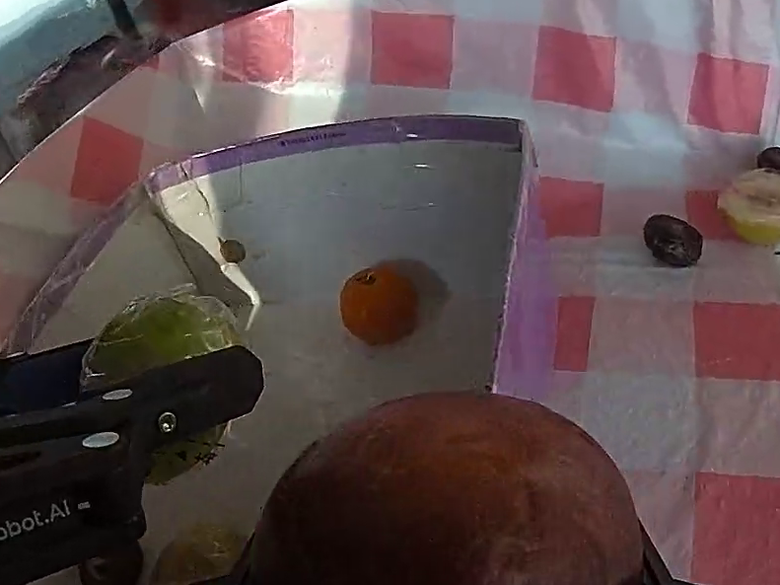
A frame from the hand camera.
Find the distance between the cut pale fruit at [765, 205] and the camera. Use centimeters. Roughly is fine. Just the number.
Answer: 32
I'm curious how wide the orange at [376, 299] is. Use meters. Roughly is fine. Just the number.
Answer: 0.04
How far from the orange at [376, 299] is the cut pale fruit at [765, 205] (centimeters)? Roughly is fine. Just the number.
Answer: 24
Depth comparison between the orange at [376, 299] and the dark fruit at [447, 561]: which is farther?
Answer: orange
